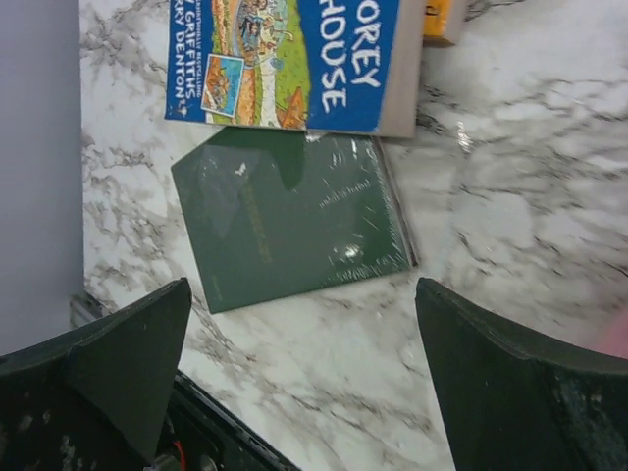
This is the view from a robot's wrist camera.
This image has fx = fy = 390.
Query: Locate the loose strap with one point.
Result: Not found
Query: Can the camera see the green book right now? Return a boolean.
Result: True
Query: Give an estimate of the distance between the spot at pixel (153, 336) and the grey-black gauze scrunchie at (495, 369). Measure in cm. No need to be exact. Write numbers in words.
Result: Not found
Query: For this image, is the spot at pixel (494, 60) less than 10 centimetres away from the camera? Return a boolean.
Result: False
